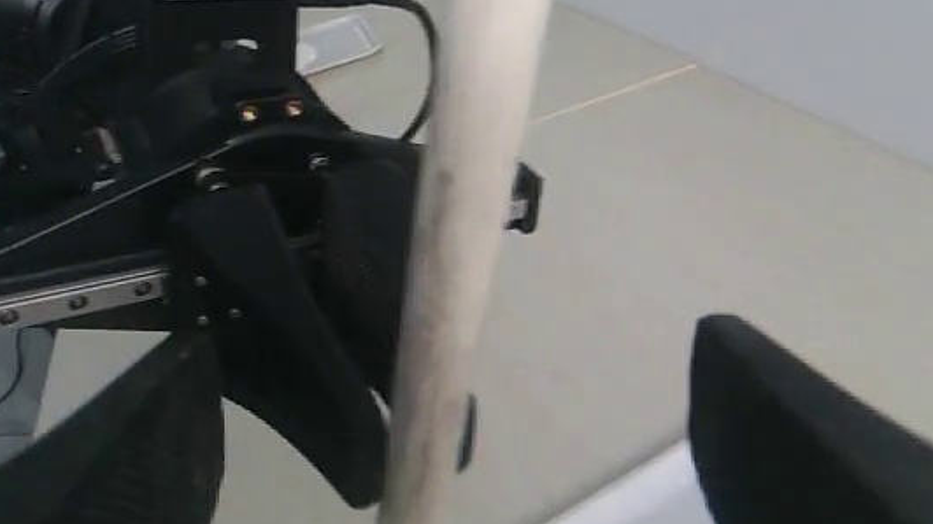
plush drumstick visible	no
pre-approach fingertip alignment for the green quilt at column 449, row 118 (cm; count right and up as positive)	no green quilt visible
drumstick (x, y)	column 488, row 111
